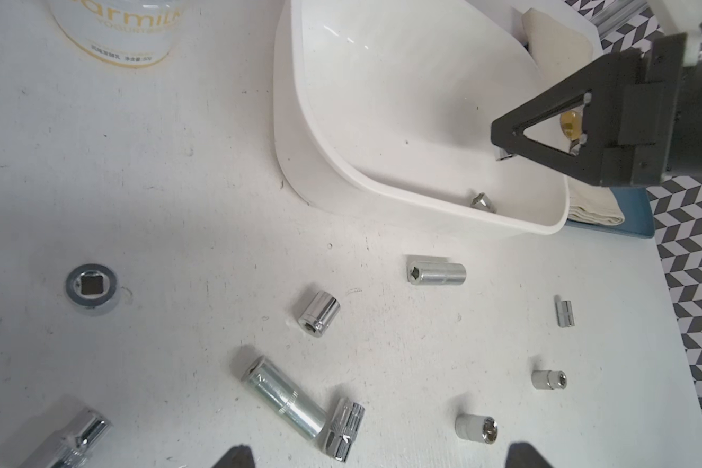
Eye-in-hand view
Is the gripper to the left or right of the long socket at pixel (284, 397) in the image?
right

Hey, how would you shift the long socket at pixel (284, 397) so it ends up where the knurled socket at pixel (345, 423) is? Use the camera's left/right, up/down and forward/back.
right by 3.0 cm, down by 2.1 cm, forward by 1.8 cm

